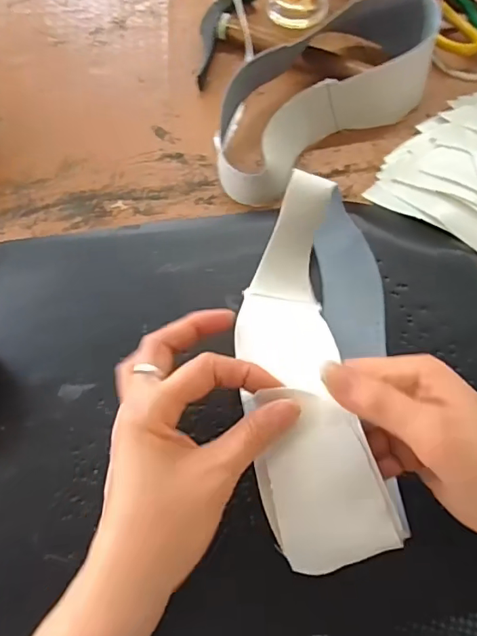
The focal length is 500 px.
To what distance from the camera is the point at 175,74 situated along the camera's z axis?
51.7cm

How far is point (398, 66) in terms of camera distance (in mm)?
455

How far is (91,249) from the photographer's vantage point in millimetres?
419

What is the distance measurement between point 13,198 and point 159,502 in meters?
0.351

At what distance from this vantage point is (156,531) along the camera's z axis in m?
0.239

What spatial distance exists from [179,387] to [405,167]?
0.324 m

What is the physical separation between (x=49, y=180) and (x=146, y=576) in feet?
1.227

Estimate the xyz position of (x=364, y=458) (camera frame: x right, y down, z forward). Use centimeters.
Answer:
(6.7, 7.4, 26.7)

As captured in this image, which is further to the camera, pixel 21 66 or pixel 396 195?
pixel 21 66

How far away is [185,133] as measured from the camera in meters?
0.492

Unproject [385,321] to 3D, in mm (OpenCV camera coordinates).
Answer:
(116, 2, 390)

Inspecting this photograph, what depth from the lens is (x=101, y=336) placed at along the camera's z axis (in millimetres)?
399

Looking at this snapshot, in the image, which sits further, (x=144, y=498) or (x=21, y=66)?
(x=21, y=66)

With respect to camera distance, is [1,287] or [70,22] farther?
[70,22]

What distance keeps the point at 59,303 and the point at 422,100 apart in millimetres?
400

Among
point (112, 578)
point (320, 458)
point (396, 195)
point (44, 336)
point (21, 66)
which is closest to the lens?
point (112, 578)

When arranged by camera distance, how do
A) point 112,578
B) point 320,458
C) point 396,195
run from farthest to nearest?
point 396,195, point 320,458, point 112,578

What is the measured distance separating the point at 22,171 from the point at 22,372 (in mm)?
210

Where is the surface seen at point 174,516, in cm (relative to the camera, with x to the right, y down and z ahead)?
(-3.0, 9.4, 24.2)

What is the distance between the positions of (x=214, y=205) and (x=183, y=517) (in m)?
0.294

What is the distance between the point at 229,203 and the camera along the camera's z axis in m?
0.461

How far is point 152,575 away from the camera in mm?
240

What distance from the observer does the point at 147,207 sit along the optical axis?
1.515ft
